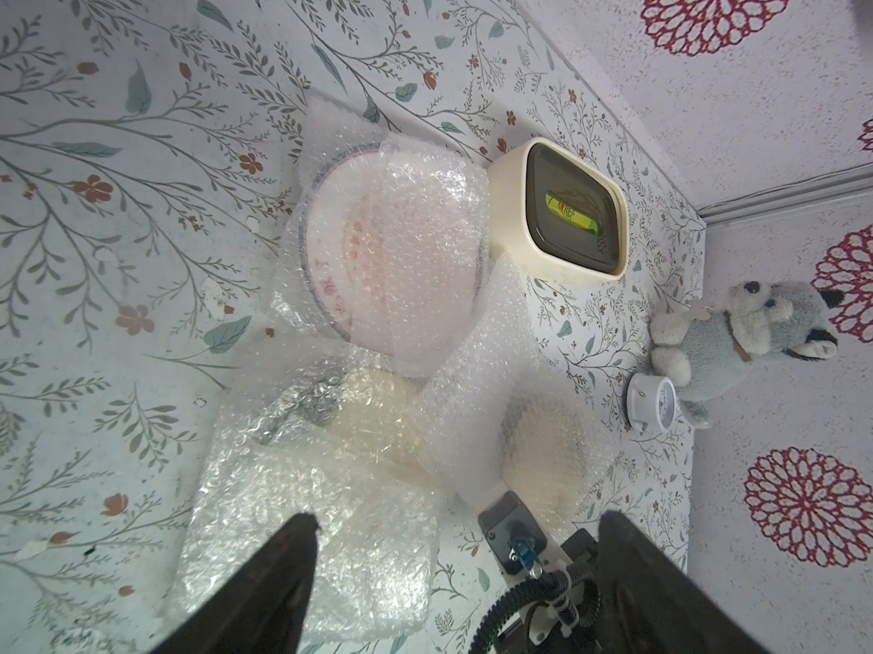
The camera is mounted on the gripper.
Projected onto the approach axis, the distance from the fingertips to the cream plate at (539, 447) comes to 26.0 cm.
The distance between the camera and the sunburst plate at (387, 254) comes out to 30.9 cm.
The horizontal and vertical correction to target the cream box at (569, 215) is 11.7 cm right and 0.4 cm up.
For the fingers to line up with the cream plate at (539, 447), the hand should shift 8.6 cm right.
The forward offset of the cream box from the gripper's fingertips along the gripper's axis is 36.0 cm.
The side of the gripper that the sunburst plate at (387, 254) is on is the left.
